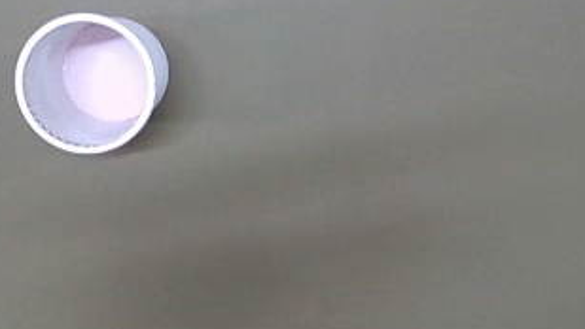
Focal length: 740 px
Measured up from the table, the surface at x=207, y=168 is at 0.0 cm.
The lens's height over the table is 55.7 cm.
